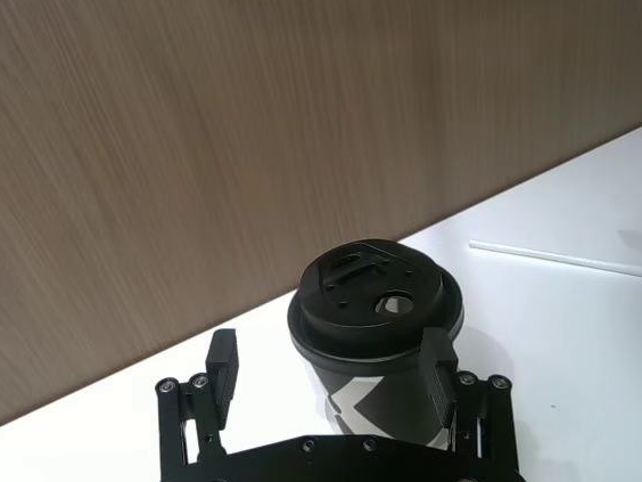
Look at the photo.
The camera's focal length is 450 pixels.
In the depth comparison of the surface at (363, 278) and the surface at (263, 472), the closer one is the surface at (263, 472).
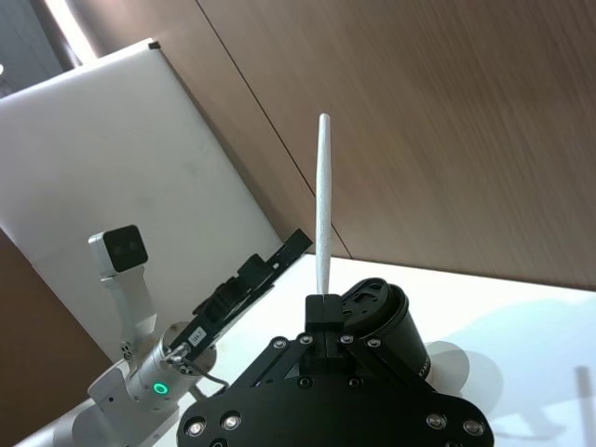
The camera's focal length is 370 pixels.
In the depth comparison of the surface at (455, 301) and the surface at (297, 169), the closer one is the surface at (455, 301).
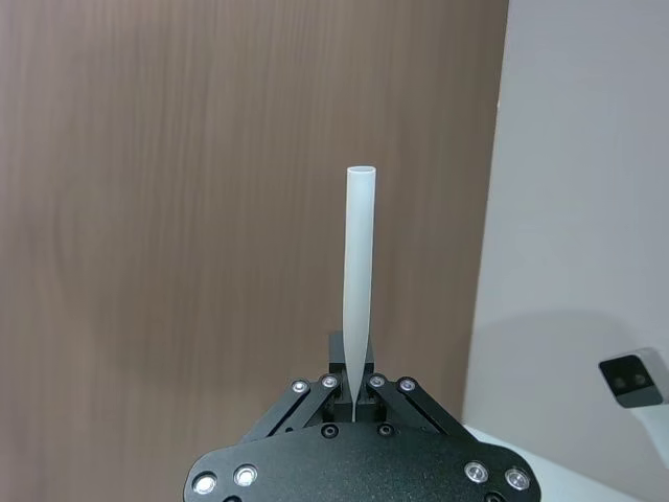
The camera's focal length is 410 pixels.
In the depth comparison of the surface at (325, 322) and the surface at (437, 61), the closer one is the surface at (325, 322).
